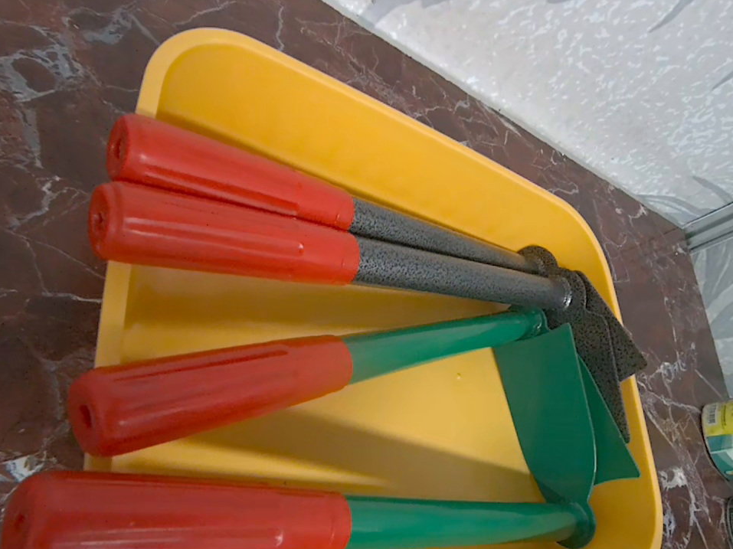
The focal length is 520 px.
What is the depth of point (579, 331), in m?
0.390
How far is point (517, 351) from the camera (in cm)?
38.7
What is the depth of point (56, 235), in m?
0.248
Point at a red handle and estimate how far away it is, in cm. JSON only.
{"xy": [135, 405], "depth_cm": 15.4}
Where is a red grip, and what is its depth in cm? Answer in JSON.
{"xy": [89, 526], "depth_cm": 13.5}
